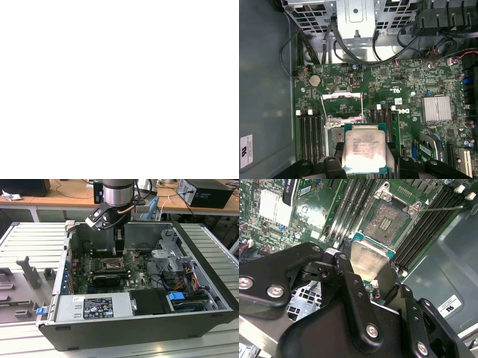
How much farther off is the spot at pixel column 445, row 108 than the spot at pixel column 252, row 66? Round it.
Roughly 8 cm.
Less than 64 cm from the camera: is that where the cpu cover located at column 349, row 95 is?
yes
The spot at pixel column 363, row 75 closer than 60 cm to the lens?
yes
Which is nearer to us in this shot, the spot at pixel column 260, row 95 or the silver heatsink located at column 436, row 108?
The spot at pixel column 260, row 95, it seems.
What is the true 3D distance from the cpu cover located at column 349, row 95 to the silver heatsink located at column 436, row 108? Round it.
They're about 15 cm apart.
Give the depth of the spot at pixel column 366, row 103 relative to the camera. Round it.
Approximately 26 cm.
